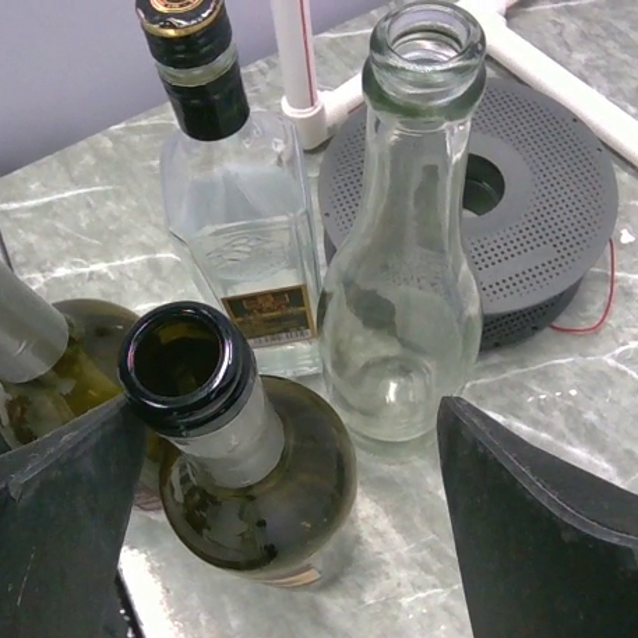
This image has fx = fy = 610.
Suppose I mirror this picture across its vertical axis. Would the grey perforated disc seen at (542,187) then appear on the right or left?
left
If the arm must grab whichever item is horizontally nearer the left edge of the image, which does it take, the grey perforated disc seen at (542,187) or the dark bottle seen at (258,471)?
the dark bottle
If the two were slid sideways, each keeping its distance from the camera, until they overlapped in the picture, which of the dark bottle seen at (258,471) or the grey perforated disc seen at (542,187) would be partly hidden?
the grey perforated disc
